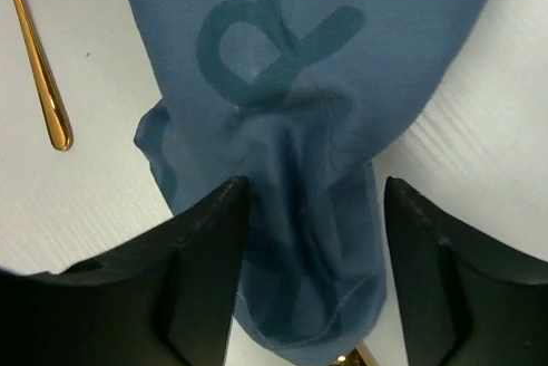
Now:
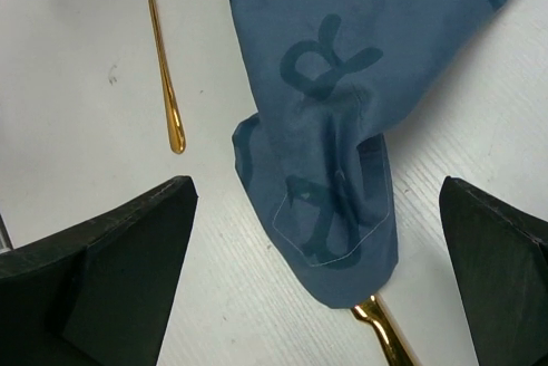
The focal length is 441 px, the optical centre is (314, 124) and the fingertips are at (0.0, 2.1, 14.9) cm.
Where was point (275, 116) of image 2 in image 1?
[199, 134]
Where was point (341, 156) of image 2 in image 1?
[308, 194]
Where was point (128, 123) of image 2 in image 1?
out of view
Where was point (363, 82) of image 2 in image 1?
[335, 80]
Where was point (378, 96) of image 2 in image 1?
[360, 108]
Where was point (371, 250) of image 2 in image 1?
[355, 316]
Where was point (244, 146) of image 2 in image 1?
[156, 154]
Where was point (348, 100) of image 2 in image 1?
[312, 108]
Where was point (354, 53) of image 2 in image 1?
[318, 20]
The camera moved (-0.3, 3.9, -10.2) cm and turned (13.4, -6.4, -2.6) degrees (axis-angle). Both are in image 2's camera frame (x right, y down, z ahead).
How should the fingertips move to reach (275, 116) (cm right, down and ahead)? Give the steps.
In image 1: (199, 134)
Lens distortion: small
Without the rotation = (199, 134) rotated by (-13.4, 6.4, 2.6) degrees = (245, 234)
Parallax in y = 234 − 116 = 118 px
Pixels from centre = 234 − 124 = 110 px
Depth = (focal length × move down − pixels from centre × move ahead) ÷ parallax = (441 × 3.9 − 110 × (-10.2)) ÷ 118 = (1719.9 − (-1122)) ÷ 118 = 2841.9 ÷ 118 = 24.1 cm
Right of the camera = (x − centre x) × depth ÷ focal length = (275 − 314) × 24.1 ÷ 441 = -2.1 cm
Down from the camera = (y − centre y) × depth ÷ focal length = (116 − 124) × 24.1 ÷ 441 = -0.4 cm
From the fingertips = (right, down, depth) − fingertips = (-2.1, -0.4, 24.1) − (0.0, 2.1, 14.9) = (-2.1, -2.5, 9.2) cm
If I closed now, would that point be between the fingertips? no
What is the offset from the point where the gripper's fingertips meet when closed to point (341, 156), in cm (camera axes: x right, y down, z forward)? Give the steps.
In image 1: (308, 194)
Lens distortion: small
Without the rotation = (308, 194) rotated by (-13.4, 6.4, 2.6) degrees = (353, 307)
Parallax in y = 307 − 156 = 151 px
Pixels from centre = 307 − 124 = 183 px
Depth = (focal length × move down − pixels from centre × move ahead) ÷ parallax = (441 × 3.9 − 183 × (-10.2)) ÷ 151 = (1719.9 − (-1866.6)) ÷ 151 = 3586.5 ÷ 151 = 23.8 cm
Right of the camera = (x − centre x) × depth ÷ focal length = (341 − 314) × 23.8 ÷ 441 = 1.5 cm
Down from the camera = (y − centre y) × depth ÷ focal length = (156 − 124) × 23.8 ÷ 441 = 1.7 cm
From the fingertips = (right, down, depth) − fingertips = (1.5, 1.7, 23.8) − (0.0, 2.1, 14.9) = (1.5, -0.4, 8.9) cm
If I closed now, would that point be between the fingertips? no
